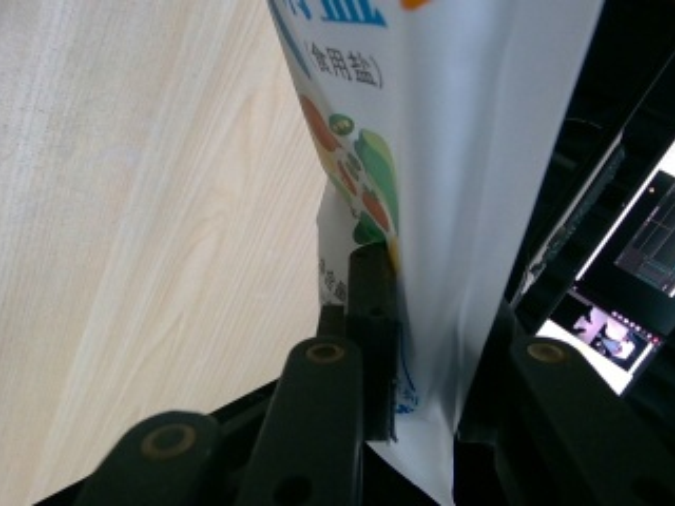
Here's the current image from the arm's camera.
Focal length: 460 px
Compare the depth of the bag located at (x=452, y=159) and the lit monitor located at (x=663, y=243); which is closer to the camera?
bag
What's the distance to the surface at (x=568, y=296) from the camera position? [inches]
62.0
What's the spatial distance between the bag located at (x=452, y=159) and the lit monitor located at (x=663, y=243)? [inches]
64.6
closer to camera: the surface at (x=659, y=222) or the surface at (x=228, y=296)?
surface at (x=228, y=296)
